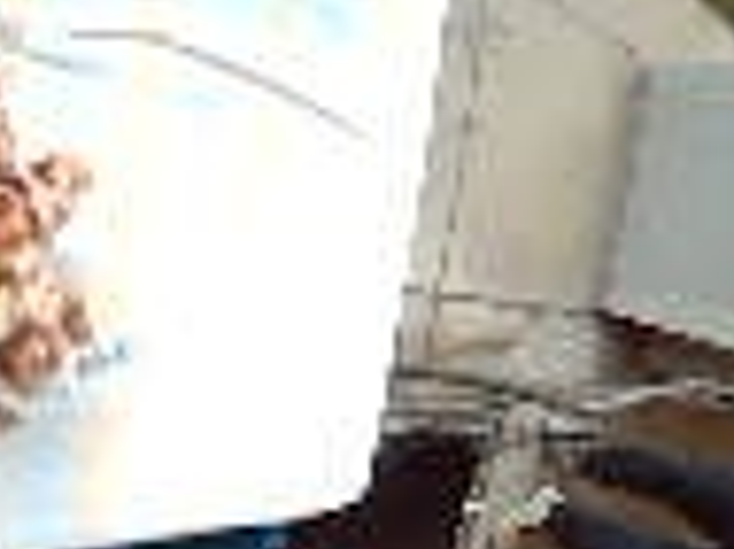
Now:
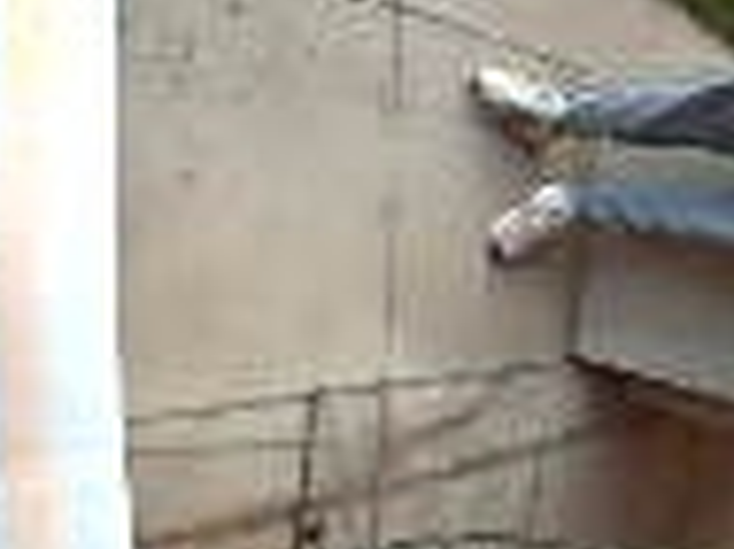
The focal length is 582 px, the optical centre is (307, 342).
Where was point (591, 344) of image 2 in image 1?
[617, 297]
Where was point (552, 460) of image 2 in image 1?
[566, 408]
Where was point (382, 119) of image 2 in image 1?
[467, 53]
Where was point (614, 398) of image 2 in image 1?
[628, 358]
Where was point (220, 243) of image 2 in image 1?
hidden
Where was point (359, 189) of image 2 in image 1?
[439, 109]
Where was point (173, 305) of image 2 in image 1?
hidden
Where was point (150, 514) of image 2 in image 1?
hidden
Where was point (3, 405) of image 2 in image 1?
out of view
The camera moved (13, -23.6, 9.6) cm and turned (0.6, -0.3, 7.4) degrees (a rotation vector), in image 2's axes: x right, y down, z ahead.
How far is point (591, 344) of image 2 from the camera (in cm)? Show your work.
Match in image 1: (617, 297)
Lens distortion: too large to triangulate
Estimated depth ~ 152.1 cm
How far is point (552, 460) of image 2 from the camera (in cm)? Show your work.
Match in image 1: (566, 408)
Lens distortion: too large to triangulate
Estimated depth ~ 163.2 cm
